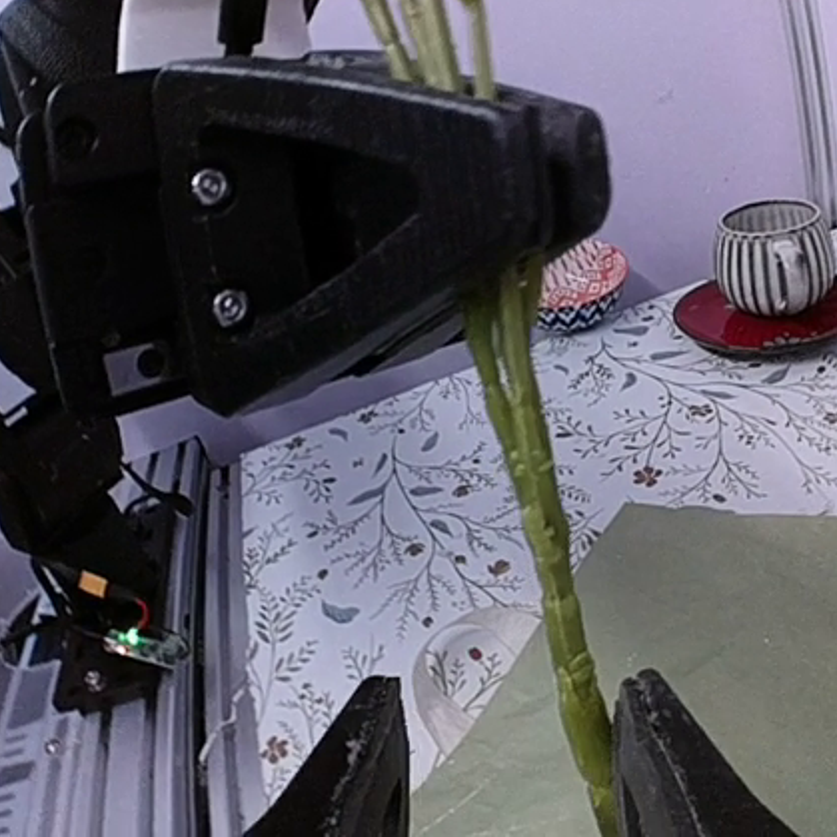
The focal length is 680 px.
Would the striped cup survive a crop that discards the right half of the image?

no

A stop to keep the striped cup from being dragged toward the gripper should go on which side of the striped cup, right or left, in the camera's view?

left

